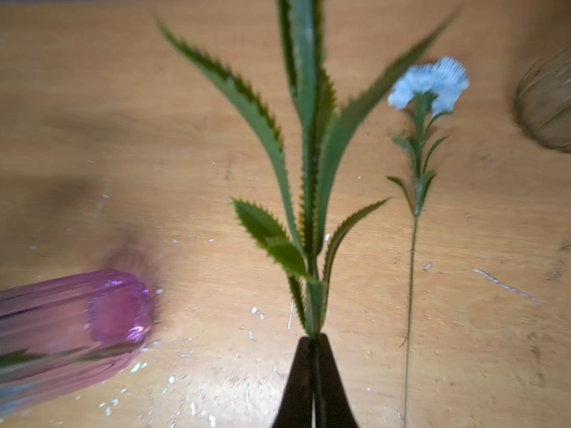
[INFO] the blue flower at (311,207) depth (from camera) (cm): 8.3
[INFO] lens-to-point at (403,260) distance (cm): 24.8
[INFO] lens-to-point at (48,78) distance (cm): 38.5
[INFO] sensor-to-point at (532,209) distance (cm): 22.8
[INFO] line length the blue flower at (311,207) to the point at (519,255) (cm): 27.3
[INFO] Distance (the point at (532,209), the point at (48,78)) (cm): 65.4
[INFO] sensor-to-point at (214,117) distance (cm): 32.0
[INFO] the point at (148,376) depth estimate (cm): 28.6
